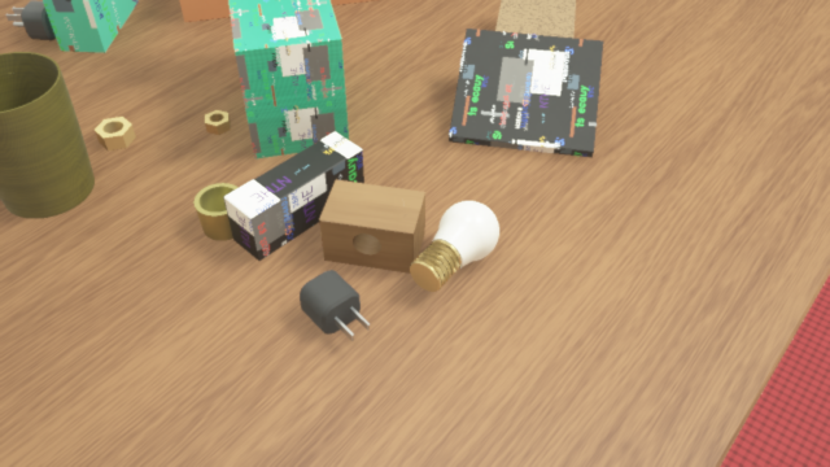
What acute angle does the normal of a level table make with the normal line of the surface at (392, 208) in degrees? roughly 0 degrees
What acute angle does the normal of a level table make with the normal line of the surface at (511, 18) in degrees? roughly 0 degrees
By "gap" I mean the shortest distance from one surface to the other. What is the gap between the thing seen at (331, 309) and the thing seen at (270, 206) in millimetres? roughly 58 millimeters
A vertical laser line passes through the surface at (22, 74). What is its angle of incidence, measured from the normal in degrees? roughly 89 degrees
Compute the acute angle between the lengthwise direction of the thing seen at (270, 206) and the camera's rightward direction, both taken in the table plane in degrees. roughly 46 degrees
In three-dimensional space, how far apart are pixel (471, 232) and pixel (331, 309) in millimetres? roughly 108 millimeters
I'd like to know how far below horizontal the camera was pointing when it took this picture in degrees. roughly 45 degrees
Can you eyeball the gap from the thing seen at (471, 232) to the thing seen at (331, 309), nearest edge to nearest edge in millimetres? roughly 39 millimeters
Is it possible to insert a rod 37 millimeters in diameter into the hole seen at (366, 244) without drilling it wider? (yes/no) no
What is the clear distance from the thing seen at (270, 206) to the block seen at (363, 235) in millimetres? roughly 9 millimeters
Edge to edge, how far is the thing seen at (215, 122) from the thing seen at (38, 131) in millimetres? roughly 95 millimeters
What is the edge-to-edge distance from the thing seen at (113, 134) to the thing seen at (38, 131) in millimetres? roughly 22 millimeters
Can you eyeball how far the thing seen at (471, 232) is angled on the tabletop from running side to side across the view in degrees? roughly 54 degrees
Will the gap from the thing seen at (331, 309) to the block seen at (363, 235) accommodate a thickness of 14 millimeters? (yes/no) yes
